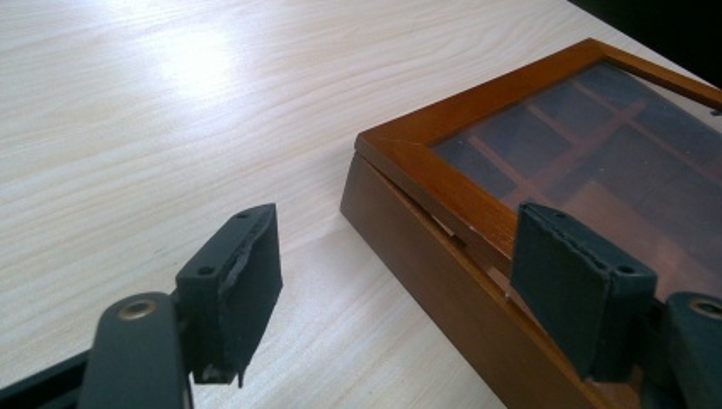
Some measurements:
The estimated depth of the spot at (x=557, y=316) from the camera is 3.2 inches.
In camera coordinates, the spot at (x=68, y=33) has a depth of 10.7 inches.
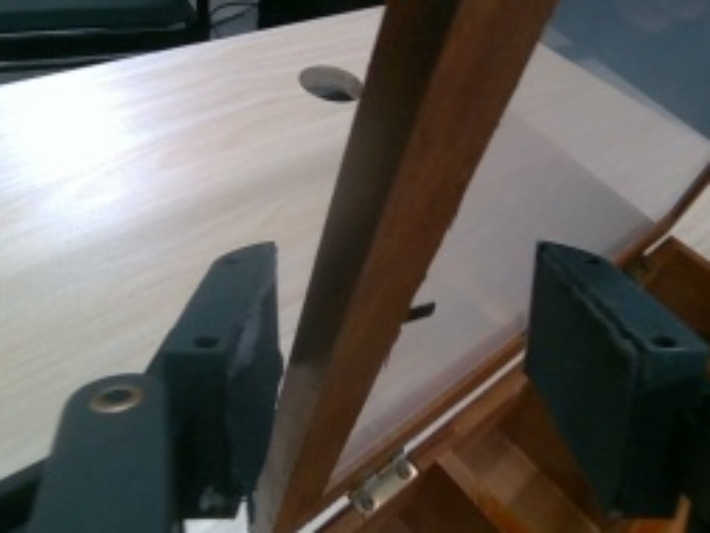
The estimated depth of the spot at (x=658, y=324) from the camera is 2.9 inches.
In camera coordinates, the spot at (x=68, y=326) has a depth of 10.3 inches.
